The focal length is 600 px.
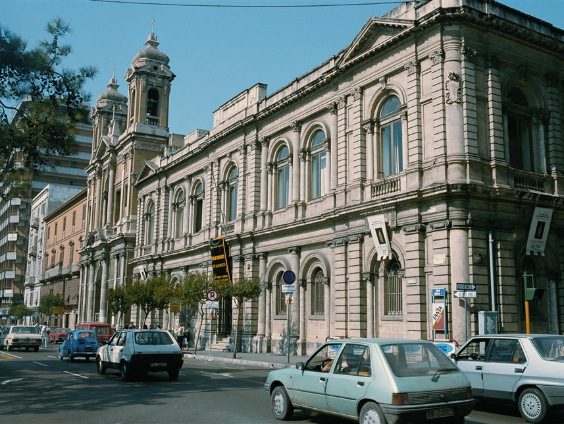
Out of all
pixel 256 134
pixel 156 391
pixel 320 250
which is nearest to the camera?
pixel 156 391

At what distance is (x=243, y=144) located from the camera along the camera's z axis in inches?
1426

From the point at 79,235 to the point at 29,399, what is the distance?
63.7 m

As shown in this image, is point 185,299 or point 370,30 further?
point 185,299

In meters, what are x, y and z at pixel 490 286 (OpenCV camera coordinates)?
(7.42, 2.65, 21.16)

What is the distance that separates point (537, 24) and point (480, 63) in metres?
4.18

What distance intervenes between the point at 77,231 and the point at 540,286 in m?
64.0

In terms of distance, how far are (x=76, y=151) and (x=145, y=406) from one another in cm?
915

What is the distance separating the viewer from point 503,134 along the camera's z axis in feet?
75.5

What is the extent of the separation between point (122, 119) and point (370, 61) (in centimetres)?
4987

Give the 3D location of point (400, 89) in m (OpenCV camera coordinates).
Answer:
(4.88, -5.04, 24.51)

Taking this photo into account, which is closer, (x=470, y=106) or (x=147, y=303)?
(x=470, y=106)

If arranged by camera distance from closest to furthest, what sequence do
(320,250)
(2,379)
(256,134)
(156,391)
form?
(156,391) → (2,379) → (320,250) → (256,134)

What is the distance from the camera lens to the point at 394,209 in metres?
23.7

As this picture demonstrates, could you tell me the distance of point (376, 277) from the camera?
2473 centimetres

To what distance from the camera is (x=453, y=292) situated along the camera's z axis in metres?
20.9

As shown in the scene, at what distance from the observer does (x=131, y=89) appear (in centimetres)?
5869

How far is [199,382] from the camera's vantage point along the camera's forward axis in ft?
56.4

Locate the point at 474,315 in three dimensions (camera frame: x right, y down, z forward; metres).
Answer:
(6.65, 3.56, 20.51)

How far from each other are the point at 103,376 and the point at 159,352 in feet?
9.41

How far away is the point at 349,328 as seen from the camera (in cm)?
2534

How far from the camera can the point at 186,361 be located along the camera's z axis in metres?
29.1

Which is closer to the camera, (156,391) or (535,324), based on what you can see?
(156,391)
